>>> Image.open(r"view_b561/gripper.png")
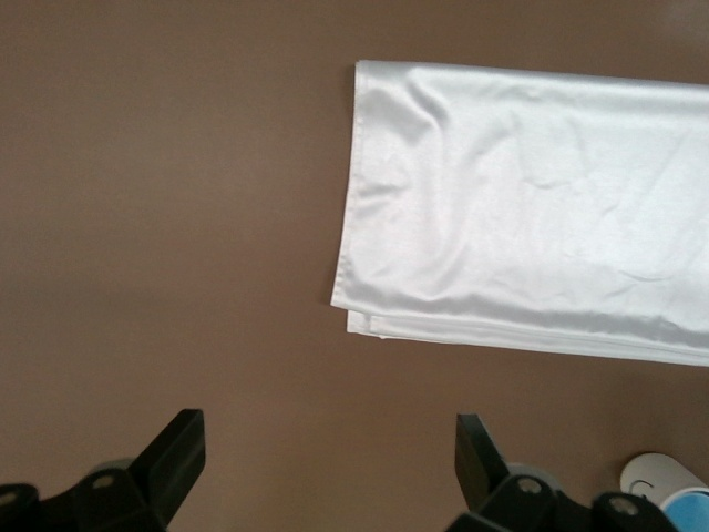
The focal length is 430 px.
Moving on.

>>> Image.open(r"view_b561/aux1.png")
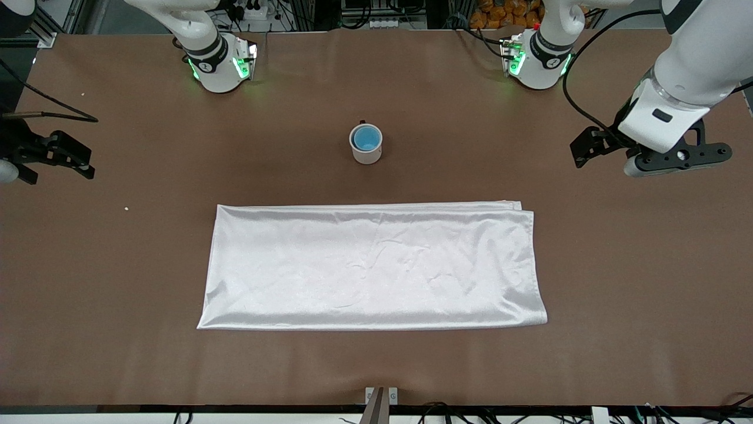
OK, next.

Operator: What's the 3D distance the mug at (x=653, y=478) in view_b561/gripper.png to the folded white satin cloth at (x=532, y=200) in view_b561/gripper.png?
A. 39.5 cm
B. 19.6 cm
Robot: A
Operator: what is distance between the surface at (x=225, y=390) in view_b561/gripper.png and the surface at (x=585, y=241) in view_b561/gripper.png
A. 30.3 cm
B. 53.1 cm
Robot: B
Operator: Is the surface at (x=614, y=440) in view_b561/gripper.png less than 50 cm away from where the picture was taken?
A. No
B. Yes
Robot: A
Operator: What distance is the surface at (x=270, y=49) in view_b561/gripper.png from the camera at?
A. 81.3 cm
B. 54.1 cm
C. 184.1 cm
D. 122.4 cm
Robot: B
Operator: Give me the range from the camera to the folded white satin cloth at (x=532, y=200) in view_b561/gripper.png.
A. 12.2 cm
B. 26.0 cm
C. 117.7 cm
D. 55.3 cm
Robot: D
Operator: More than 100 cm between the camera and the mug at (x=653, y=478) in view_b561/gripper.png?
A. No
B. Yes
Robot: A
